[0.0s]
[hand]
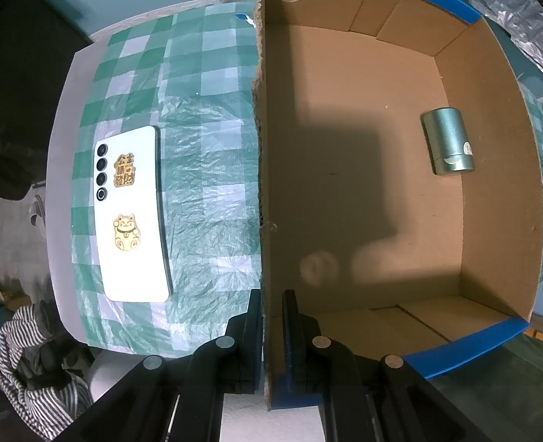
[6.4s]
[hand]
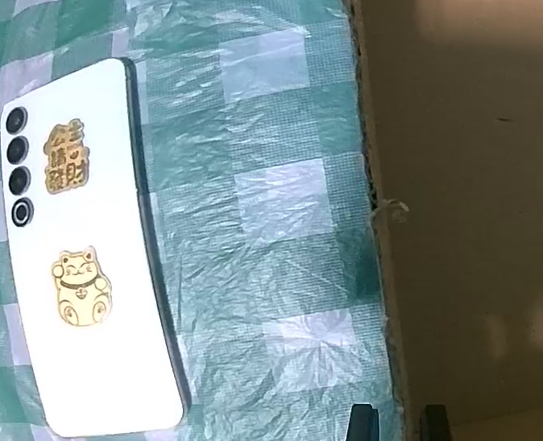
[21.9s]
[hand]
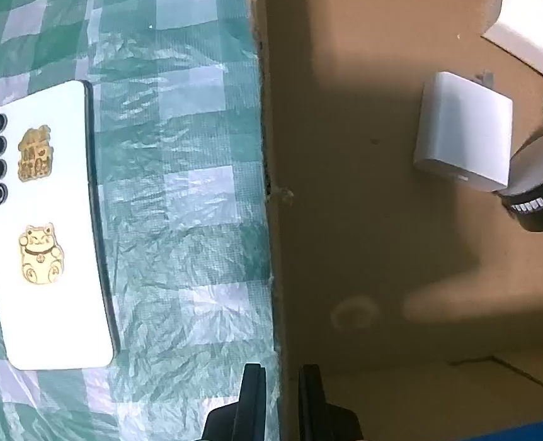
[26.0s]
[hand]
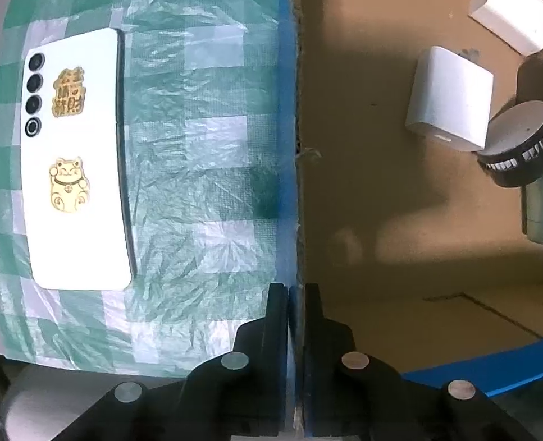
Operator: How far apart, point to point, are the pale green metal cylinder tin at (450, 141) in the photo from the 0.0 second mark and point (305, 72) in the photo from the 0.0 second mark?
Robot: 0.149 m
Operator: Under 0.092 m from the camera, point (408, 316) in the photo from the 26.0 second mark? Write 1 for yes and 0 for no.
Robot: 0
